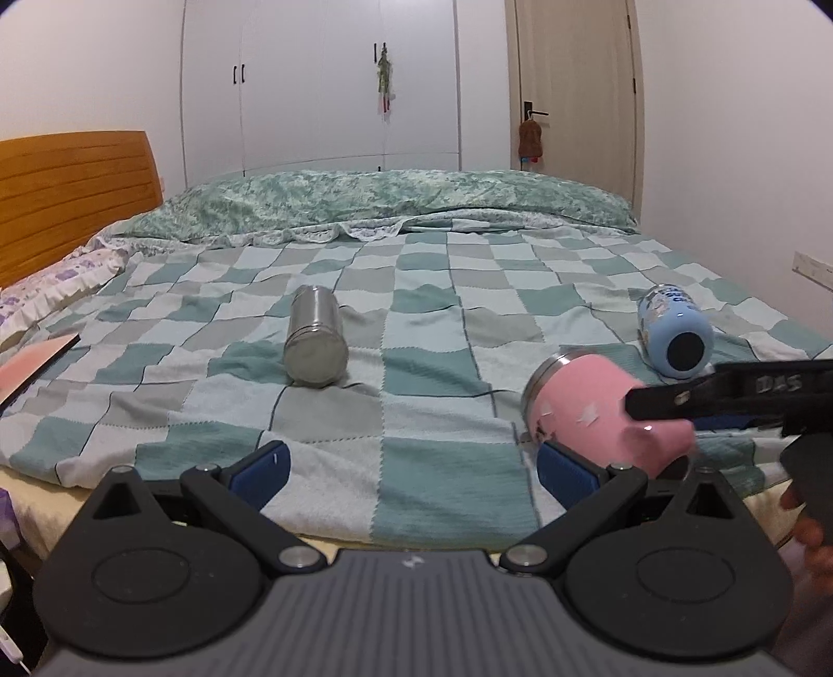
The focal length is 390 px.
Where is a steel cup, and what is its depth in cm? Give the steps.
Position in the image: (314, 347)
Edges: (287, 332), (345, 342)
Span in pixels = √((345 - 287)² + (342 - 332)²) = 59 px
Actual span ≈ 5.8 cm
Distance = focal length × actual span / span in pixels = 390 × 5.8 / 59 = 38.3 cm
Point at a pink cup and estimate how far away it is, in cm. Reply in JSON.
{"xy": [588, 411], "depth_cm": 21.6}
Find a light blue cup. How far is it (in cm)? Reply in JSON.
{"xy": [677, 337], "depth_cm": 33.7}
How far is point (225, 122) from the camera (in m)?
1.882
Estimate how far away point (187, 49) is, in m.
1.608
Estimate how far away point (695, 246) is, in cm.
172.0
